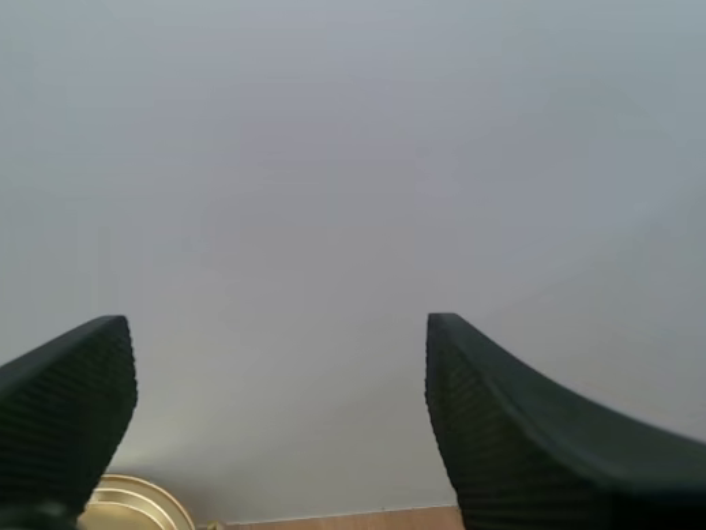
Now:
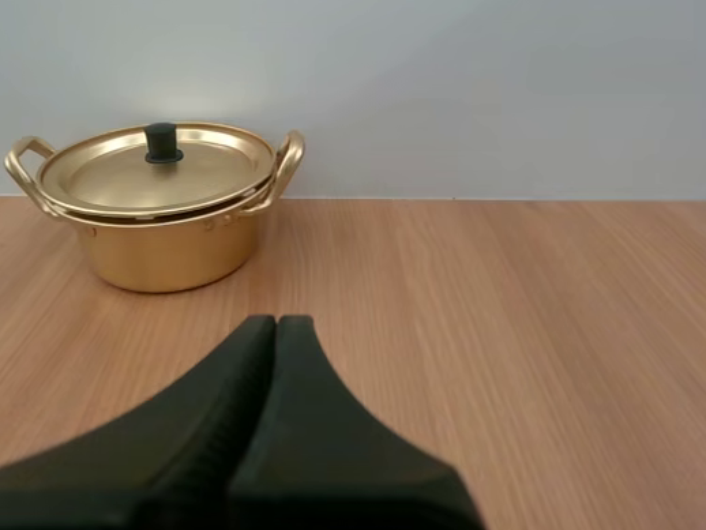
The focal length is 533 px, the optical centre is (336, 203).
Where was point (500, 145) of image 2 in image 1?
[432, 469]
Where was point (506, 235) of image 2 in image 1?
out of view
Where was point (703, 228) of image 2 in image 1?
out of view
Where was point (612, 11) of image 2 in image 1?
[536, 362]
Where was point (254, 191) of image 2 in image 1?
out of view
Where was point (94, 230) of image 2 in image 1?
out of view
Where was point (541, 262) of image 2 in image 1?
out of view
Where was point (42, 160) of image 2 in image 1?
out of view
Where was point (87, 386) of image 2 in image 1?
out of view
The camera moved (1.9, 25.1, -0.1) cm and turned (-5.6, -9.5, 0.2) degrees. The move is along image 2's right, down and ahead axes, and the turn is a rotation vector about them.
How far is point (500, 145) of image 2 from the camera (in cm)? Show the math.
In image 1: (432, 469)
Lens distortion: small
With the camera's turn undone = (432, 469) rotated by (5.6, 9.5, -0.2) degrees = (521, 416)
Shift in y = 416 - 145 = 271 px
Pixels from centre = 416 - 203 = 213 px
Depth = (focal length * move down - pixels from centre * move ahead) / shift = (533 * 25.1 - 213 * (-0.1)) / 271 = (13378.3 - (-21.3)) / 271 = 13399.6 / 271 = 49.4 cm
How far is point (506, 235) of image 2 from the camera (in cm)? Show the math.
In image 1: out of view, so can't triangulate
Estimated depth ≈ 45.3 cm
